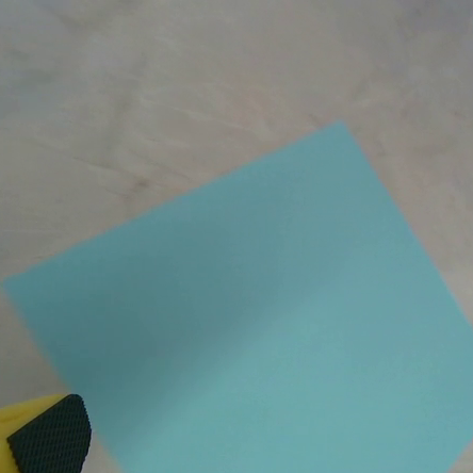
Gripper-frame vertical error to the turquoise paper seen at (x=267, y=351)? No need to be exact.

down 2 in

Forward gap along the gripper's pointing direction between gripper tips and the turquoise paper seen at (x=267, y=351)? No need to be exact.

3 in

